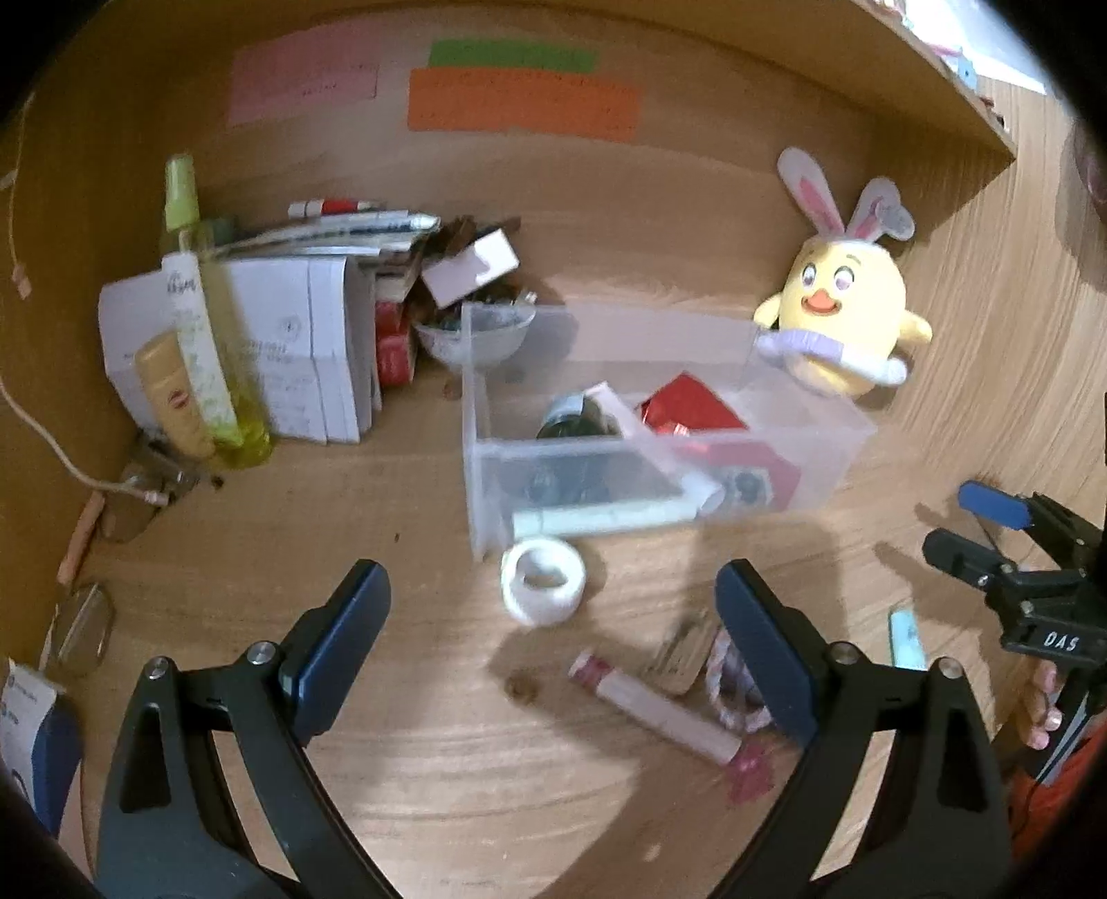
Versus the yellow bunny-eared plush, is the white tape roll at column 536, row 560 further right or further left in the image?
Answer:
left
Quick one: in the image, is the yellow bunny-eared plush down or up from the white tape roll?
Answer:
up
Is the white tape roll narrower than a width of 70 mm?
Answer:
yes
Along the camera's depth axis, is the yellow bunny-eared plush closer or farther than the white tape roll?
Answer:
farther
